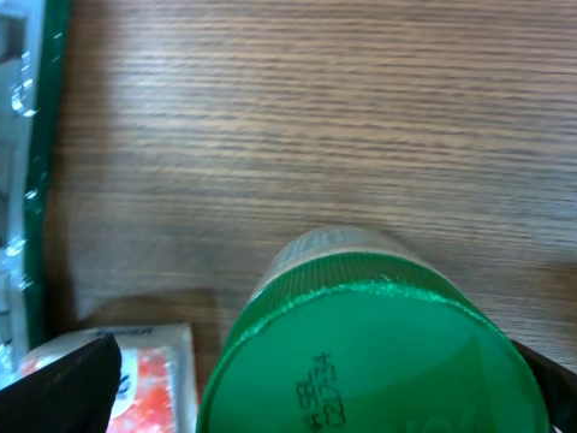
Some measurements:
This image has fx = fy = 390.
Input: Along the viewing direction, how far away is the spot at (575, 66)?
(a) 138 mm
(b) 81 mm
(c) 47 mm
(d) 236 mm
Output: a
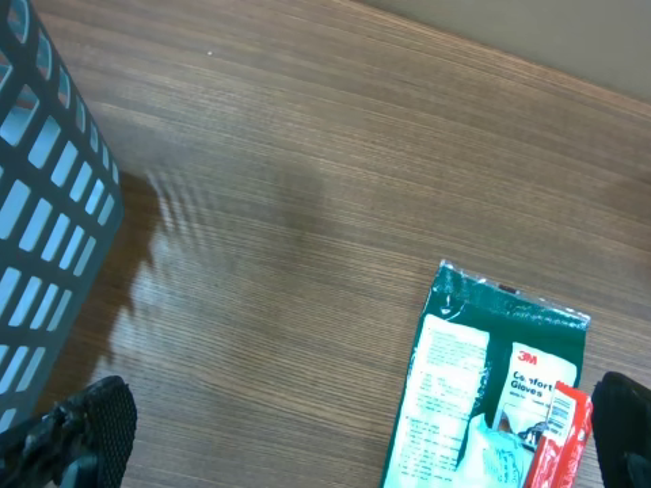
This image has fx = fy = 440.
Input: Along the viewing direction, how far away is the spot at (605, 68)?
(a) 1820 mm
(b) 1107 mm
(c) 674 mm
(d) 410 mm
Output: d
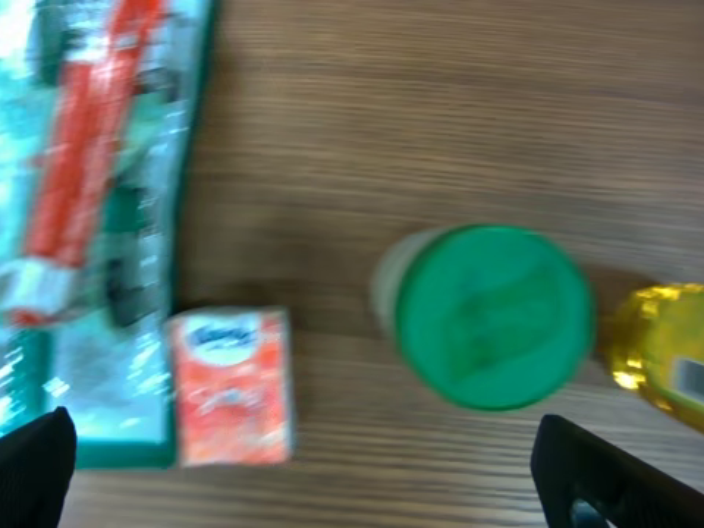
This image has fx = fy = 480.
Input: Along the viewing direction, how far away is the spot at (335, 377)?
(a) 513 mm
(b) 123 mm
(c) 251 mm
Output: c
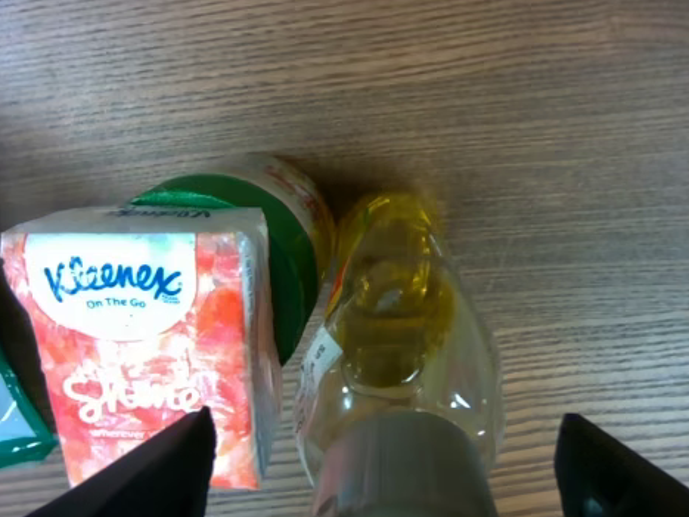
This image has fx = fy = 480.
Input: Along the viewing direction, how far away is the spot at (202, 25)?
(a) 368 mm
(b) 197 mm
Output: b
